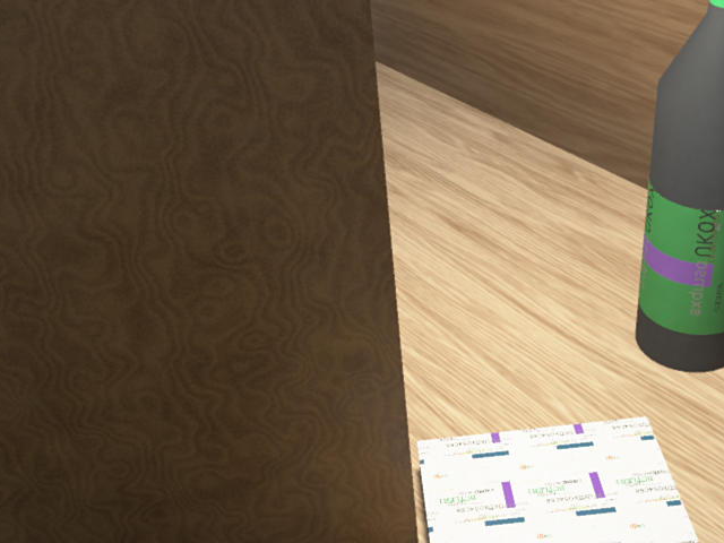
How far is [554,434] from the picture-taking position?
0.69 meters

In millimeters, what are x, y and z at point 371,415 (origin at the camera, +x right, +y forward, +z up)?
(6, 560, -84)

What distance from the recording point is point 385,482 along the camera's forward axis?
59.2 cm

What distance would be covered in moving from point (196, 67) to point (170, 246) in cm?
9.7

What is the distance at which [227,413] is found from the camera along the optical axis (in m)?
0.55

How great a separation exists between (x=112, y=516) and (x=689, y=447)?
414 millimetres

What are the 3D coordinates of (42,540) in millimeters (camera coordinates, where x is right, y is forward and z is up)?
(-196, 598, -165)

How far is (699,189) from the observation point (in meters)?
0.68

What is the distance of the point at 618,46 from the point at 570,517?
0.65 m

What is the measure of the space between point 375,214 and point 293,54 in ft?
0.30

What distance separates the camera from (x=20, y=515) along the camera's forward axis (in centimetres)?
58.4

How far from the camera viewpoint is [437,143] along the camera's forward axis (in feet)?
3.74

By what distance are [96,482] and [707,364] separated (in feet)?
1.58

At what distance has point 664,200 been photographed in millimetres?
707

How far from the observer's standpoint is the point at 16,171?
455 millimetres

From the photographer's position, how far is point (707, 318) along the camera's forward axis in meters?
0.74

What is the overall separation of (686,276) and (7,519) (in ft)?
1.65

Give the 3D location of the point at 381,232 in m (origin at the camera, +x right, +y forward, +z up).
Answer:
(0.010, 0.488, 0.020)
